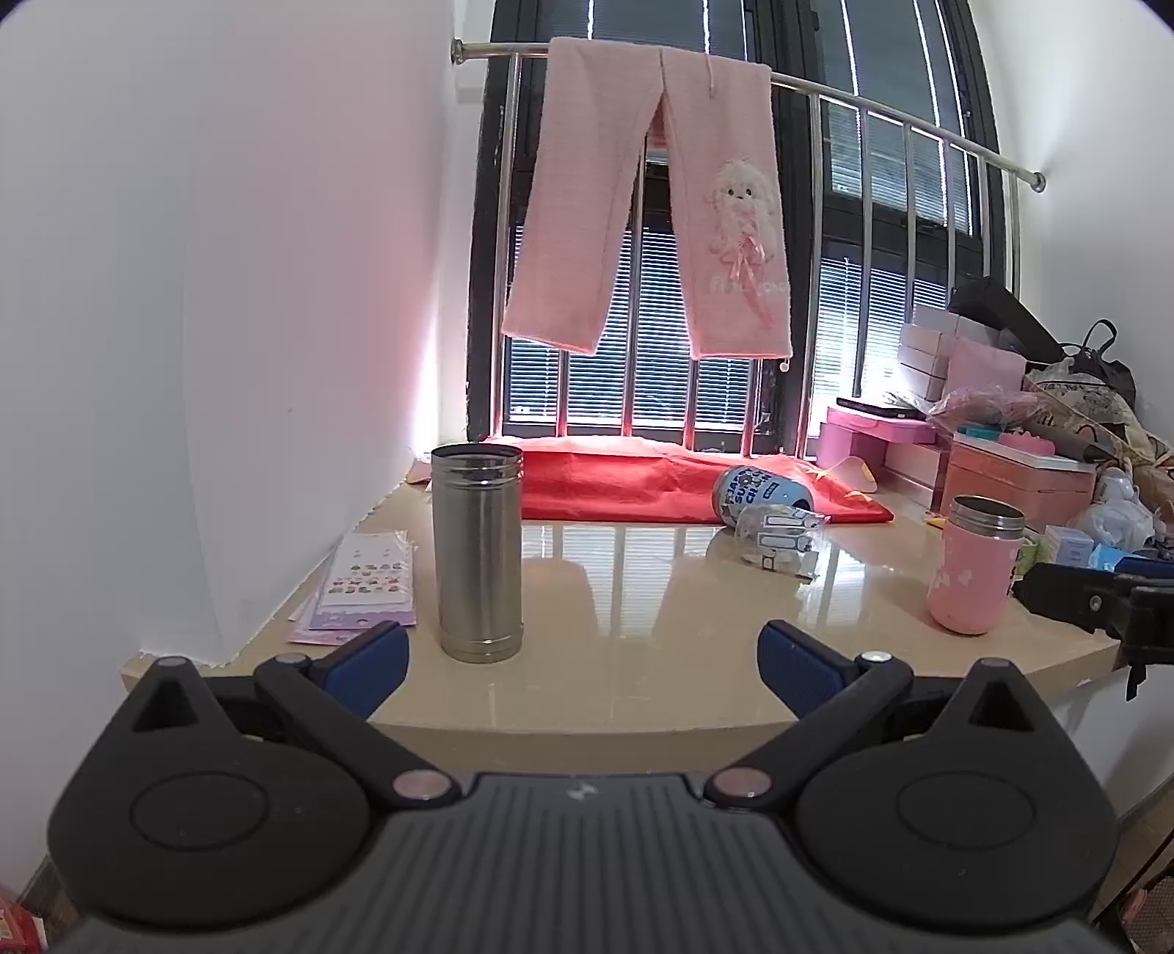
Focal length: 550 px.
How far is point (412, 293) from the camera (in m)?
0.852
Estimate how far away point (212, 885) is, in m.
0.034
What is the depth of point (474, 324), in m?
1.115
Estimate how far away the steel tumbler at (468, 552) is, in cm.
38.6
